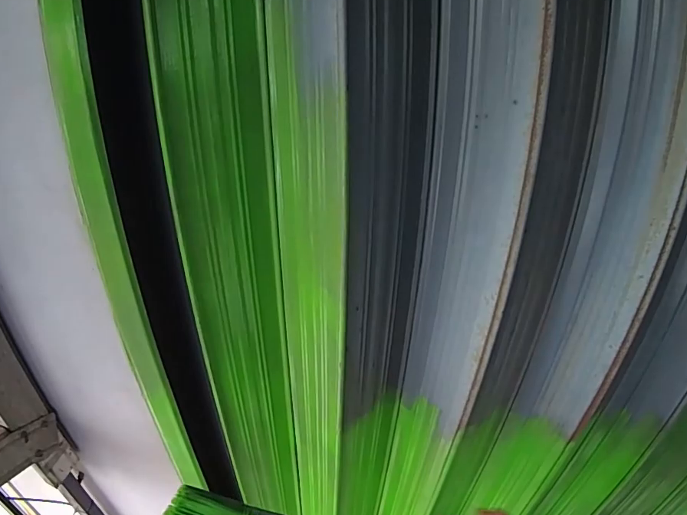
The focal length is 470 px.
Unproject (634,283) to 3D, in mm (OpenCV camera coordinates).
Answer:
(313, 28, 436)

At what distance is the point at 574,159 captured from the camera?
1.350ft

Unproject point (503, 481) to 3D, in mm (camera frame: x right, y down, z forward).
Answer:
(273, 369, 693)

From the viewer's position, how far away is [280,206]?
495 millimetres

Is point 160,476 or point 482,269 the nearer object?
point 482,269

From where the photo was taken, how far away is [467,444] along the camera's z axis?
1.966ft

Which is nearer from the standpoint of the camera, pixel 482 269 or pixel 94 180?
pixel 94 180

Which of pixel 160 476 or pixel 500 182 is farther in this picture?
pixel 160 476

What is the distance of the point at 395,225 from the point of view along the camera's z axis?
0.466 metres

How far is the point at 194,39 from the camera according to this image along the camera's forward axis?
362mm

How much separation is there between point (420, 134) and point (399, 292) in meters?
0.182

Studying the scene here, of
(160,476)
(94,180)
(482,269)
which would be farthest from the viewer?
(160,476)

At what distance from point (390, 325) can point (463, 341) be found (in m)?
0.087

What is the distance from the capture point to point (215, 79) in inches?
15.44

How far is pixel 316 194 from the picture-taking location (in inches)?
17.06

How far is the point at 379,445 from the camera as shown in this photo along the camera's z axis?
2.262 feet

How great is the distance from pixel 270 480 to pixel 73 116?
26.04 inches

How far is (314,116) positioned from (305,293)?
0.673 ft

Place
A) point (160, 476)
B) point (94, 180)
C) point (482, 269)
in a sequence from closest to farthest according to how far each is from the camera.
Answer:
point (94, 180) < point (482, 269) < point (160, 476)

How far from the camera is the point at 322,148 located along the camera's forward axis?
0.401 meters

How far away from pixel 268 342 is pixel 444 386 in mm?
229

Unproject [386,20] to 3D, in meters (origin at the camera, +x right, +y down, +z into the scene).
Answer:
(0.038, -0.188, 0.344)

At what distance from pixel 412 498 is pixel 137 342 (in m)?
0.526
